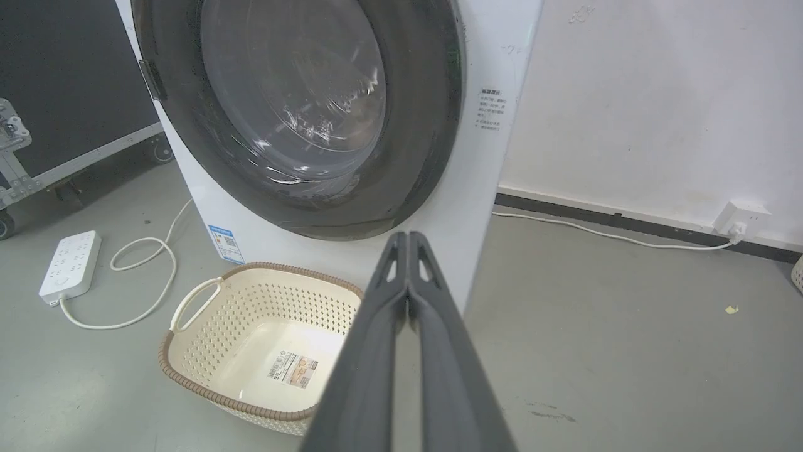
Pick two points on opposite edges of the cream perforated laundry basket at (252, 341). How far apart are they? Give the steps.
Actual size ≈ 25.5 cm
Opposite edges: (224, 409), (285, 265)
Size in pixels = √((285 - 224)² + (409 - 265)²) = 156 px
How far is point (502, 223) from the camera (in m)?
0.97
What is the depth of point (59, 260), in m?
0.77
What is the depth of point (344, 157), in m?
0.50
